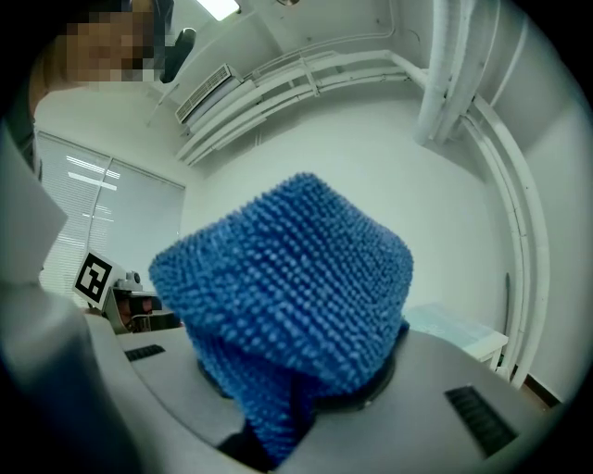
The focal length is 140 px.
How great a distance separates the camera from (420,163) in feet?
2.714

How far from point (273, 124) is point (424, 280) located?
7.393 feet

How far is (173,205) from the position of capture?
1.468 meters

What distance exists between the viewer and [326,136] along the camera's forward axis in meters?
1.190

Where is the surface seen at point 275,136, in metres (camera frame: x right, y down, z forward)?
(-0.266, -1.195, 1.463)

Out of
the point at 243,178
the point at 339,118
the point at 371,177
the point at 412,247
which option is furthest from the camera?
the point at 243,178

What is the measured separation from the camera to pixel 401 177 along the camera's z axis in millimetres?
883

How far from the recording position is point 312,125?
1.278 metres

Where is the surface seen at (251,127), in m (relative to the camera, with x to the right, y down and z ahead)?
(-0.574, -1.352, 1.435)

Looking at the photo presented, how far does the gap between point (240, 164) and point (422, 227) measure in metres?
2.022

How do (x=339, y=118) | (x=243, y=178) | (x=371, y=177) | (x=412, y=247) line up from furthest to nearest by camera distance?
(x=243, y=178), (x=339, y=118), (x=371, y=177), (x=412, y=247)

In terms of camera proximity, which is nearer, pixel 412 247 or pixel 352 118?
pixel 412 247

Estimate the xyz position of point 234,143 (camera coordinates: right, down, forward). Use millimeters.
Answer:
(-959, -1419, 1799)

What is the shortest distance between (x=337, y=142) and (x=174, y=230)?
2.151 m

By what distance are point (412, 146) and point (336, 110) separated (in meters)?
0.885

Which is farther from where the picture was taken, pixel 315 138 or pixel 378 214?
pixel 315 138

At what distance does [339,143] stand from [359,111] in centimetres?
50.1

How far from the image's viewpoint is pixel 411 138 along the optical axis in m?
0.864

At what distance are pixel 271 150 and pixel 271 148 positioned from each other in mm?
33

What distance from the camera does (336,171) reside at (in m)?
1.100

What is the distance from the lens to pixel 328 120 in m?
1.211

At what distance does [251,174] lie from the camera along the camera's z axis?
1.503 meters
